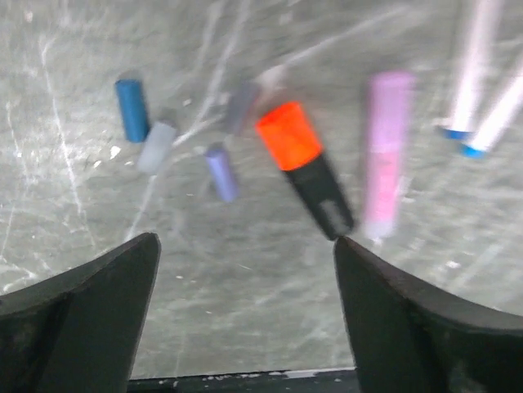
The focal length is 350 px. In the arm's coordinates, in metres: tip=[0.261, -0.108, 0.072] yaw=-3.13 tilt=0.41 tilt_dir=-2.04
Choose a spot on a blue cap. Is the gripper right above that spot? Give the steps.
Blue cap: at (216, 155)
Spot straight below the gripper: (227, 168)
Offset right in the image: about -0.006 m
Offset up in the image: about 0.008 m
Image right, in the arm's axes = (cos(yaw), sin(yaw)) = (cos(-3.13), sin(-3.13)) = (-1.000, -0.012)
Image up, in the arm's axes = (-sin(yaw), cos(yaw)) = (0.012, -1.000)
Move = offset right * image right + offset up * image up = -0.006 * (-1.000, -0.012) + 0.008 * (0.012, -1.000) = (0.006, -0.008) m
New position = tip + move = (0.261, -0.108) + (0.006, -0.008) = (0.267, -0.116) m
Length of the move = sqrt(0.006^2 + (-0.008)^2) = 0.010 m
Lined up (within 0.02 m)? 0.010 < 0.02, so yes
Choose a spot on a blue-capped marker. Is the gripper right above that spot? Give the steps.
Blue-capped marker: at (127, 86)
Spot straight below the gripper: (227, 168)
Offset right in the image: about -0.048 m
Offset up in the image: about 0.050 m
Image right, in the arm's axes = (cos(yaw), sin(yaw)) = (cos(-3.13), sin(-3.13)) = (-1.000, -0.012)
Image up, in the arm's axes = (-sin(yaw), cos(yaw)) = (0.012, -1.000)
Move = offset right * image right + offset up * image up = -0.048 * (-1.000, -0.012) + 0.050 * (0.012, -1.000) = (0.049, -0.049) m
New position = tip + move = (0.261, -0.108) + (0.049, -0.049) = (0.310, -0.157) m
Length of the move = sqrt(0.049^2 + (-0.049)^2) = 0.069 m
Lined up (within 0.02 m)? 0.069 >= 0.02, so no
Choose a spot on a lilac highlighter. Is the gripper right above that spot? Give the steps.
Lilac highlighter: at (392, 83)
Spot straight below the gripper: (227, 168)
Offset right in the image: about 0.090 m
Offset up in the image: about 0.049 m
Image right, in the arm's axes = (cos(yaw), sin(yaw)) = (cos(-3.13), sin(-3.13)) = (-1.000, -0.012)
Image up, in the arm's axes = (-sin(yaw), cos(yaw)) = (0.012, -1.000)
Move = offset right * image right + offset up * image up = 0.090 * (-1.000, -0.012) + 0.049 * (0.012, -1.000) = (-0.089, -0.050) m
New position = tip + move = (0.261, -0.108) + (-0.089, -0.050) = (0.172, -0.158) m
Length of the move = sqrt((-0.089)^2 + (-0.050)^2) = 0.102 m
Lined up (within 0.02 m)? 0.102 >= 0.02, so no
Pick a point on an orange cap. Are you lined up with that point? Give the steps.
Orange cap: at (283, 128)
Spot straight below the gripper: (227, 168)
Offset right in the image: about 0.030 m
Offset up in the image: about 0.026 m
Image right, in the arm's axes = (cos(yaw), sin(yaw)) = (cos(-3.13), sin(-3.13)) = (-1.000, -0.012)
Image up, in the arm's axes = (-sin(yaw), cos(yaw)) = (0.012, -1.000)
Move = offset right * image right + offset up * image up = 0.030 * (-1.000, -0.012) + 0.026 * (0.012, -1.000) = (-0.030, -0.026) m
New position = tip + move = (0.261, -0.108) + (-0.030, -0.026) = (0.231, -0.134) m
Length of the move = sqrt((-0.030)^2 + (-0.026)^2) = 0.040 m
Lined up (within 0.02 m)? 0.040 >= 0.02, so no
